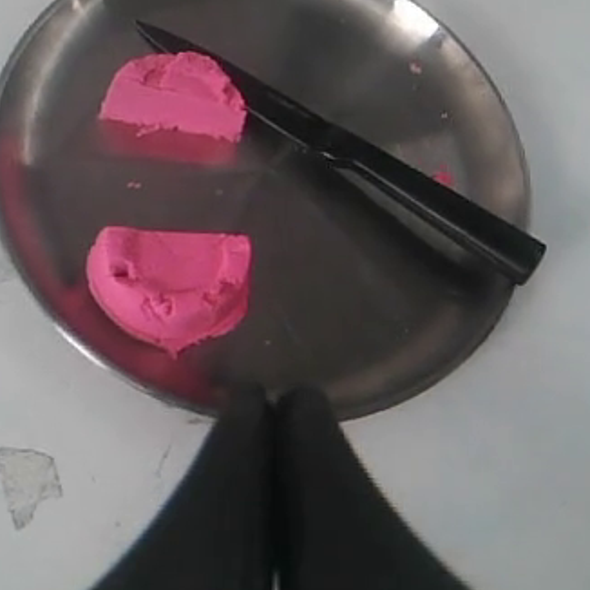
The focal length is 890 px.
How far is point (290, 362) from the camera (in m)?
0.39
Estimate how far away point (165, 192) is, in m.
0.42
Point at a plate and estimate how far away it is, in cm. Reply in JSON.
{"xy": [368, 308], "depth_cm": 41.0}
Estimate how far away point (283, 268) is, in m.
0.41
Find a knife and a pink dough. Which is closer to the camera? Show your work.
Knife: at (509, 250), depth ≈ 40.9 cm
Pink dough: at (171, 286), depth ≈ 36.7 cm
Comparison: 36.7 < 40.9
Answer: pink dough
